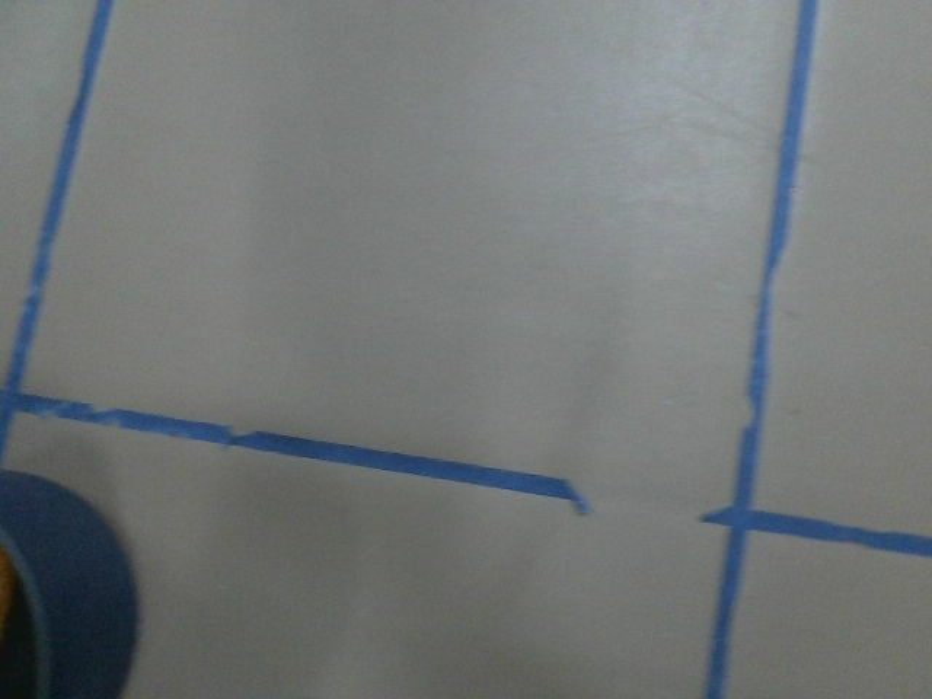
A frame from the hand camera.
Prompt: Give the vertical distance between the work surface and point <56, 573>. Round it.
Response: It's 0.07 meters up.

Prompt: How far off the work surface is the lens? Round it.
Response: The camera is at 0.36 meters.

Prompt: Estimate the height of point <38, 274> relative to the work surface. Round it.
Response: It's 0.00 meters up.

